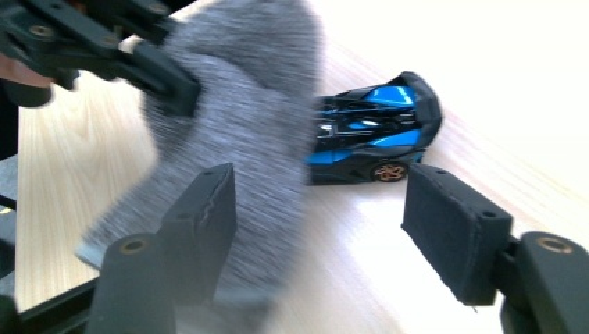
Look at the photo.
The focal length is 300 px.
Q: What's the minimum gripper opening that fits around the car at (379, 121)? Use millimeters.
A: 77 mm
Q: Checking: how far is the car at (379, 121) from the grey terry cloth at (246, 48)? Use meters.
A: 0.091 m
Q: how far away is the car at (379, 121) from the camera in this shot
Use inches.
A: 7.3 in
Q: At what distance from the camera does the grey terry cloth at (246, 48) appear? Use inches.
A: 6.0 in
